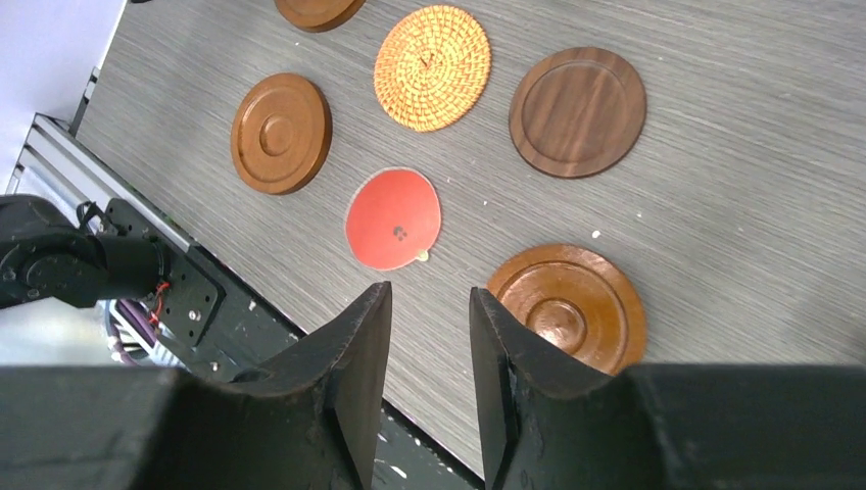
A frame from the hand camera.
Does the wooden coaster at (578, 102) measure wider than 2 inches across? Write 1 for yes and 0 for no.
1
